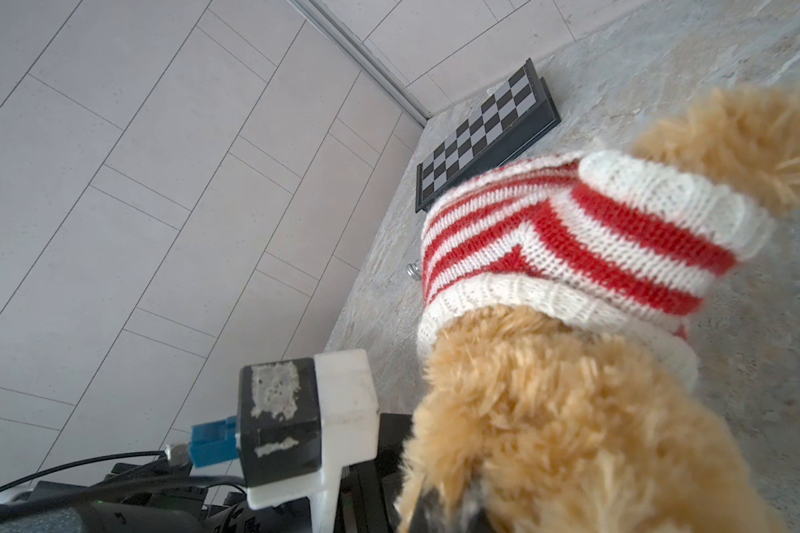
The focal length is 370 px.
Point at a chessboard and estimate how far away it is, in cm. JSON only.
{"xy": [517, 114], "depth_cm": 50.6}
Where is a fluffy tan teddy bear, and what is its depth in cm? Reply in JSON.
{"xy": [578, 249], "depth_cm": 10.1}
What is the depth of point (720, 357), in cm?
25.5
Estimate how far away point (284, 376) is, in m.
0.128
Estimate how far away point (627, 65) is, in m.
0.447
